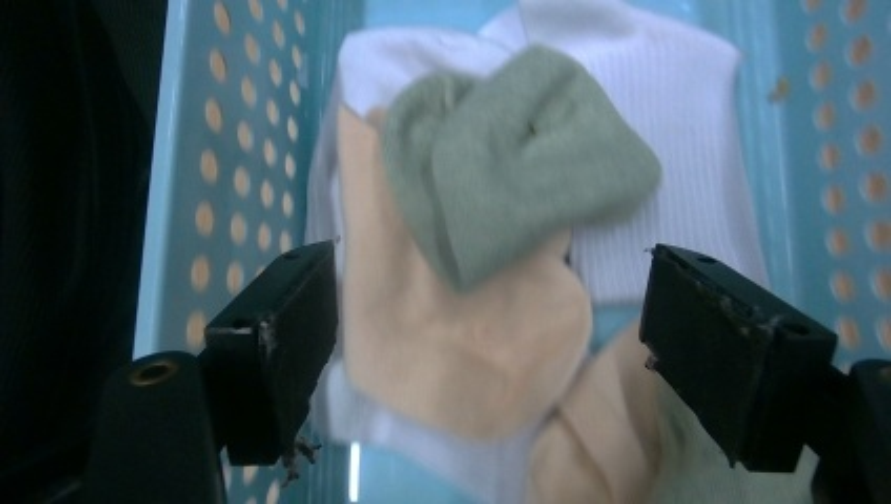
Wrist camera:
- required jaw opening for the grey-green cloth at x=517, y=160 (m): 0.079
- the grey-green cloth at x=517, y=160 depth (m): 0.151
